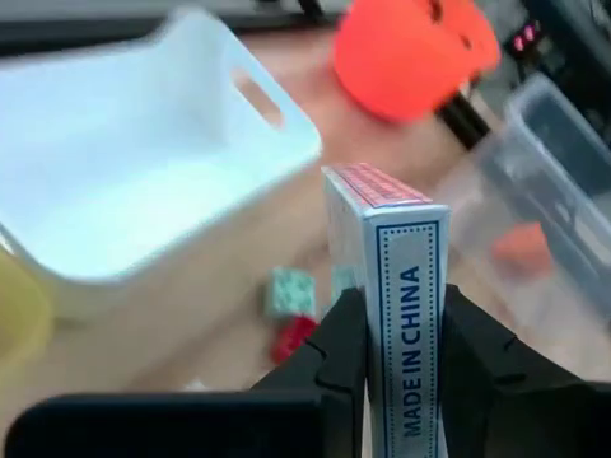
Input: Quick check: the green die at x=290, y=299 wider than 7.8 centimetres? Answer yes or no.
Output: No
